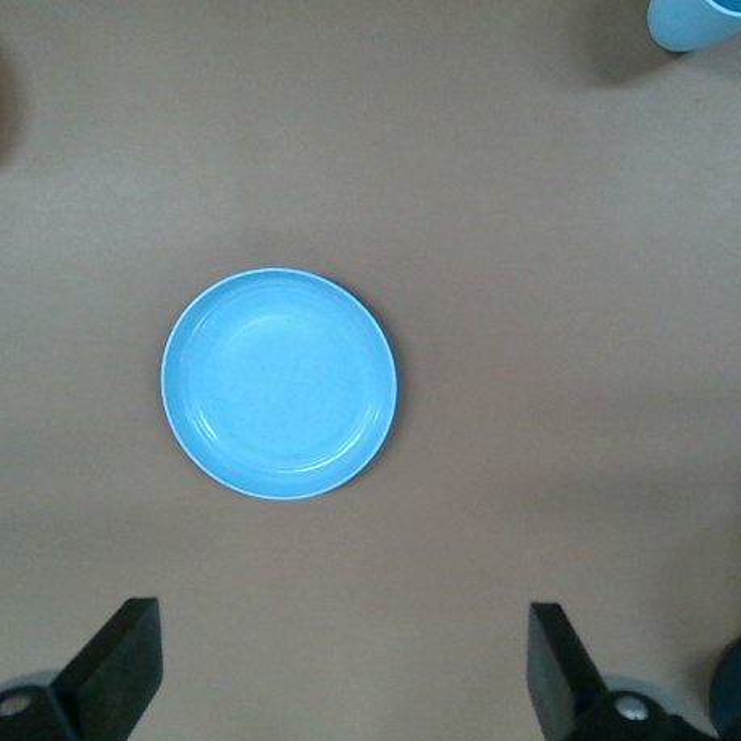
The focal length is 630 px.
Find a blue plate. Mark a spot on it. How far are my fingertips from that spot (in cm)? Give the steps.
Where the fingertips would meet: at (350, 617), depth ≈ 16.4 cm
Blue plate: at (278, 383), depth ≈ 54.6 cm
Forward = object depth − fingertip depth = 54.6 − 16.4 = 38.2 cm
Right of the fingertips ≈ -8.8 cm
Down from the fingertips ≈ -6.5 cm
Distance = √(forward² + right² + down²) = √(38.2² + (-8.8)² + (-6.5)²) = 39.7 cm
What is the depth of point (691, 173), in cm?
51.2
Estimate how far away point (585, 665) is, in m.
0.118
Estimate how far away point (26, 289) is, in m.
0.539
